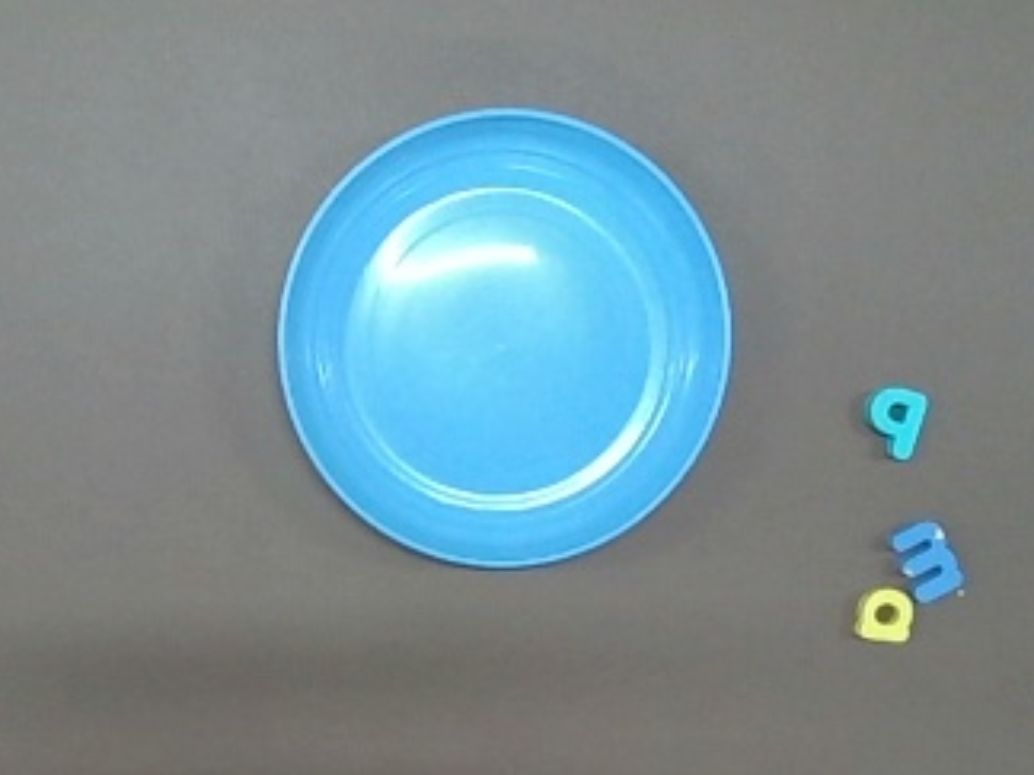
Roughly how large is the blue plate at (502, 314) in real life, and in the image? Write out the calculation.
True size ≈ 19.6 cm
Edge pixels: (504, 113), (504, 566)
Size in pixels = 566 − 113 = 453 px
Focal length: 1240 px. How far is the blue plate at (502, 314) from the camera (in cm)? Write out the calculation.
Distance = focal length × true size ÷ size in pixels = 1240 × 19.6 ÷ 453 = 53.7 cm
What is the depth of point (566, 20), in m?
0.543
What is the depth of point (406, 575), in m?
0.574
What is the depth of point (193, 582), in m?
0.571
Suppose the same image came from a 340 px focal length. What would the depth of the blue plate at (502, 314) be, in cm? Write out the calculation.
Distance = focal length × true size ÷ size in pixels = 340 × 19.6 ÷ 453 = 14.7 cm
